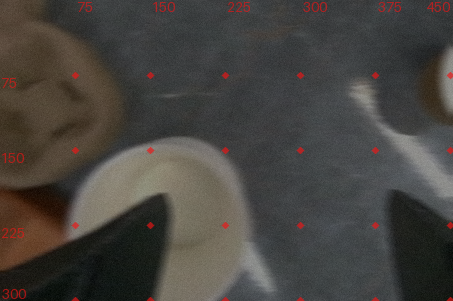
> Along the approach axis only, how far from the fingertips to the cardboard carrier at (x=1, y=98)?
6.8 inches
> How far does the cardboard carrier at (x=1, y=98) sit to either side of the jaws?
left by 8.5 inches
